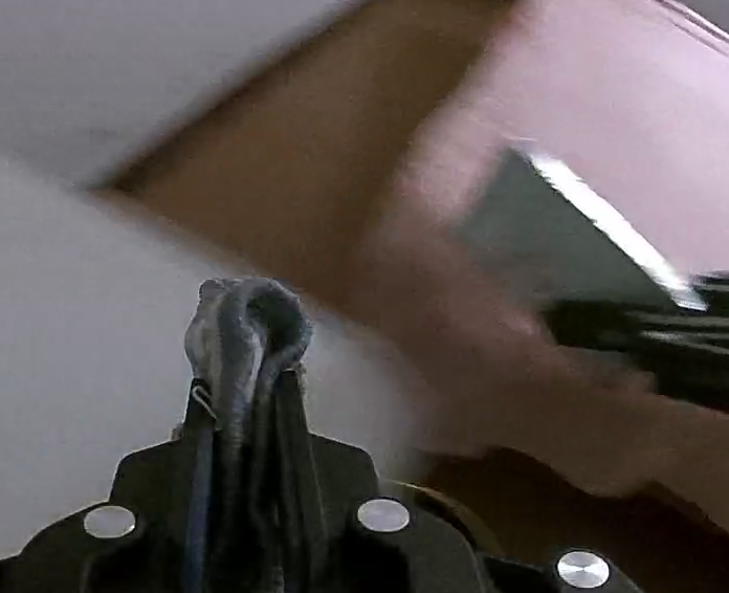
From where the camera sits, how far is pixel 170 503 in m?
0.080

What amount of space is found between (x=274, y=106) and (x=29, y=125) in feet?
2.406

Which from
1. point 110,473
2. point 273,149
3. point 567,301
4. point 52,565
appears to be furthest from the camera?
point 273,149

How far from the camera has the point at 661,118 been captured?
3.697ft

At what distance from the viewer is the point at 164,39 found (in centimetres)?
102.1

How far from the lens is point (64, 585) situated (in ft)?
0.197

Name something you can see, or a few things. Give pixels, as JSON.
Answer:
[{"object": "crumpled grey cloth scrap", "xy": [251, 338]}, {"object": "carton", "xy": [558, 228]}]

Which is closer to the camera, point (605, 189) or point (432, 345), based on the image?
point (432, 345)

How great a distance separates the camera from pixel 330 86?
1.597 metres

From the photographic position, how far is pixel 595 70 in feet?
3.860

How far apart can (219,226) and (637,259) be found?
3.190ft

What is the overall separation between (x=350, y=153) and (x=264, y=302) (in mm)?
1330

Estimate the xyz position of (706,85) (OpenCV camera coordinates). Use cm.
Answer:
(88.8, -49.3, 139.9)

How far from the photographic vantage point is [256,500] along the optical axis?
0.325 feet

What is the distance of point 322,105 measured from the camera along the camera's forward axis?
1.523 meters

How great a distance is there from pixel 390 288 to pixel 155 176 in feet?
2.186

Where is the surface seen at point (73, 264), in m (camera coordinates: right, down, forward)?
(-0.120, -0.012, 0.248)

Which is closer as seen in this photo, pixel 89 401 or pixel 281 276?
pixel 89 401
